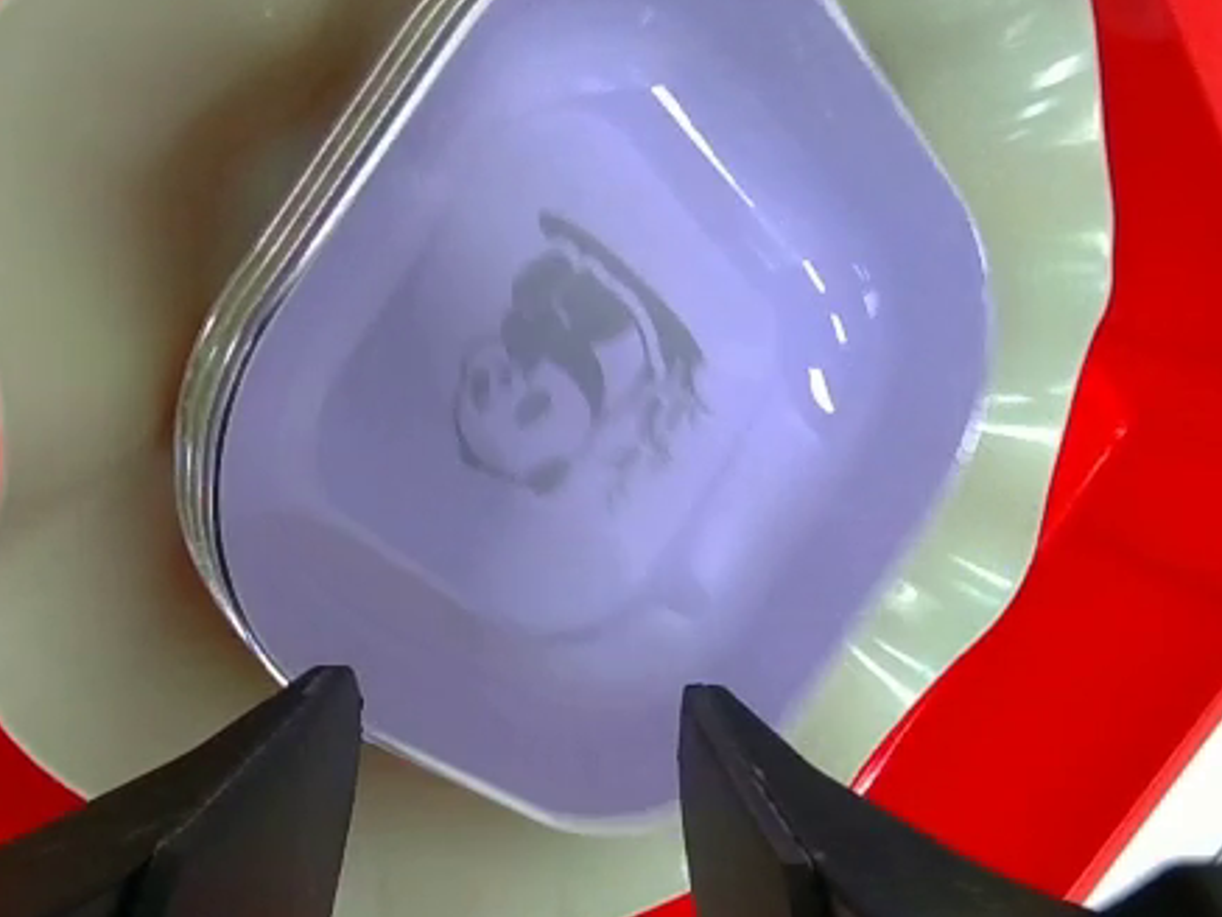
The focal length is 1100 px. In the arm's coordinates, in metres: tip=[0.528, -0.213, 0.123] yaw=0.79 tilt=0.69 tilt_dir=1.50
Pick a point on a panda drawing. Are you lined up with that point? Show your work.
Panda drawing: at (585, 381)
Where the gripper would land if it went straight down: (331, 529)
Gap right in the image ≈ 0.058 m
Gap up in the image ≈ 0.018 m
Image right, in the arm's axes = (cos(yaw), sin(yaw)) = (cos(0.79), sin(0.79)) = (0.704, 0.710)
Image up, in the arm's axes = (-sin(yaw), cos(yaw)) = (-0.710, 0.704)
Move = gap right × image right + gap up × image up = 0.058 × (0.704, 0.710) + 0.018 × (-0.710, 0.704) = (0.028, 0.054) m
Goal = tip + move = (0.528, -0.213) + (0.028, 0.054) = (0.556, -0.159) m
Distance to move = √(0.028² + 0.054²) = 0.061 m
Lined up (within 0.02 m)? 0.061 ≥ 0.02, so no
